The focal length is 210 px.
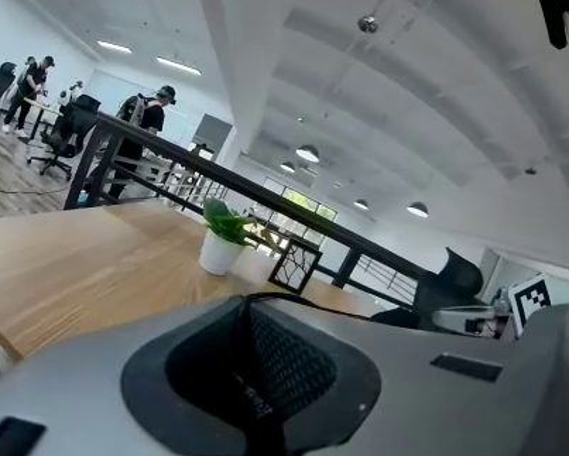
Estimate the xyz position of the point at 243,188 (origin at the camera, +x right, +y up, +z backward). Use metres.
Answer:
(-0.186, 0.182, -0.958)

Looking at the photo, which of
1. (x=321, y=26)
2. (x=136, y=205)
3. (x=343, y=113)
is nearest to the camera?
(x=136, y=205)

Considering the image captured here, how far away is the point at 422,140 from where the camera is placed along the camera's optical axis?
12.825ft

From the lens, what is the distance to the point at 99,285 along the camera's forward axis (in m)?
0.240

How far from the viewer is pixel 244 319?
10.7 centimetres

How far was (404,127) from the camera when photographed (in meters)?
3.803

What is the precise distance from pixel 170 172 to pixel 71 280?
2.194 metres

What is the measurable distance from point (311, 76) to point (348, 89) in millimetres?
728

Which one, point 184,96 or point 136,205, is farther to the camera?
point 184,96

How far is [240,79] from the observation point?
2428 mm

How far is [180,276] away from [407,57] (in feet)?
12.053

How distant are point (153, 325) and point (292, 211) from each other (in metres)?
0.947

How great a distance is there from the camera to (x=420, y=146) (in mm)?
4083

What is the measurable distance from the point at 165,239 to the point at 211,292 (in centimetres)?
22.3

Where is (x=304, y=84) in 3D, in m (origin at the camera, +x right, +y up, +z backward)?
(0.496, 2.813, -3.691)

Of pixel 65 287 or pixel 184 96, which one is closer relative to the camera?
pixel 65 287

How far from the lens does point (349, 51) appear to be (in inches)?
102.71

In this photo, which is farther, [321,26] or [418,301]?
[321,26]

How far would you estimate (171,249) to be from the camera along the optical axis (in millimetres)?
494

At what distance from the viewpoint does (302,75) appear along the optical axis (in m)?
3.496

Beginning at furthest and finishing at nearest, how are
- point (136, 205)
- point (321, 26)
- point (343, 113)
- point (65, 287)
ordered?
1. point (343, 113)
2. point (321, 26)
3. point (136, 205)
4. point (65, 287)

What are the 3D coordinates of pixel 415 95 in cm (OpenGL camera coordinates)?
(228.0, 207.3, -296.5)

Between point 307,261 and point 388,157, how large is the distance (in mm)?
5142
